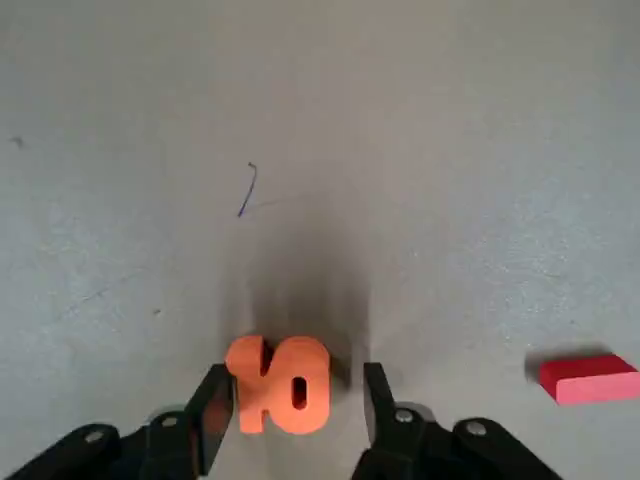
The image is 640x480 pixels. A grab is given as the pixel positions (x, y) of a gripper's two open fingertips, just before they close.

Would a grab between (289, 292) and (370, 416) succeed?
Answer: No

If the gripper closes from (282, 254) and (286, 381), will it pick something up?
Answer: No

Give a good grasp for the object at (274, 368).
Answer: [[218, 383], [358, 371]]

